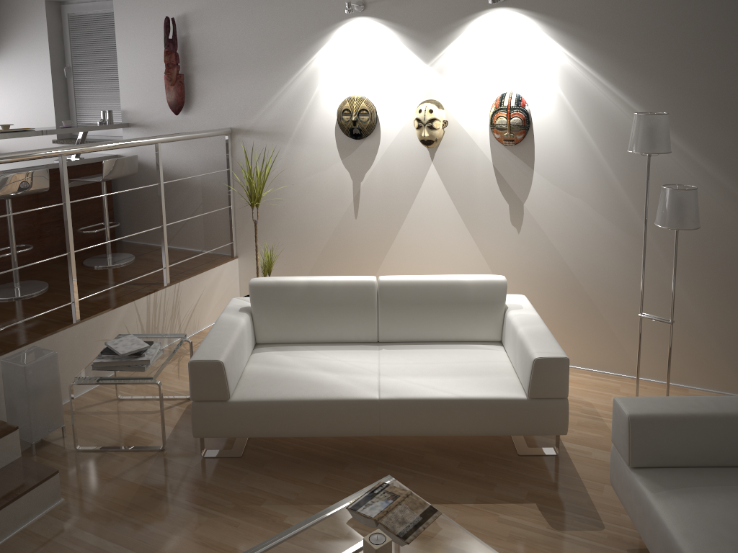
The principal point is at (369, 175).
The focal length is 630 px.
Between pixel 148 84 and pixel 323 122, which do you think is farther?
pixel 148 84

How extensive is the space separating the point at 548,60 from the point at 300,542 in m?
2.92

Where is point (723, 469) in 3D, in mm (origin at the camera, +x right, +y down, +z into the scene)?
(1326, 1098, 2358)

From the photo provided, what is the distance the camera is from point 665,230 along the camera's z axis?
371cm

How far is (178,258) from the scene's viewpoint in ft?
16.7

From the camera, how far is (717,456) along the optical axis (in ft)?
7.79

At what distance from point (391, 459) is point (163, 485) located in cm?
108

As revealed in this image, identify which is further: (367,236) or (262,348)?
(367,236)

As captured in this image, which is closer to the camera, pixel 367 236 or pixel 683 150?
pixel 683 150

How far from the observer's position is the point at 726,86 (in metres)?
3.48

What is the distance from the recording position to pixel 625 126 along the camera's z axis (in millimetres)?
3727

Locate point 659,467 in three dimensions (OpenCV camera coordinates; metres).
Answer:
(1.10, 1.11, 2.39)

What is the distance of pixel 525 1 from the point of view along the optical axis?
3878mm

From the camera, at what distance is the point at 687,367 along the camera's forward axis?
3.76 metres

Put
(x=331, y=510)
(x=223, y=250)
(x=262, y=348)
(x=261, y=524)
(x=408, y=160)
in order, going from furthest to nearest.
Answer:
(x=223, y=250) > (x=408, y=160) > (x=262, y=348) > (x=261, y=524) > (x=331, y=510)

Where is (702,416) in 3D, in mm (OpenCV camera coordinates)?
(1260, 912, 2386)

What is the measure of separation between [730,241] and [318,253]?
2.73 m

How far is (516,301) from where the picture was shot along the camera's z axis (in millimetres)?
3630

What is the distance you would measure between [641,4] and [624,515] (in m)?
2.63

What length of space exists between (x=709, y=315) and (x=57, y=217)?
472 centimetres

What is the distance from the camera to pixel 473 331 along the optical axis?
11.5 feet

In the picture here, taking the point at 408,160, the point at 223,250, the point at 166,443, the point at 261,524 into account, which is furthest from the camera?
the point at 223,250

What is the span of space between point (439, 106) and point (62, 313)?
271 cm
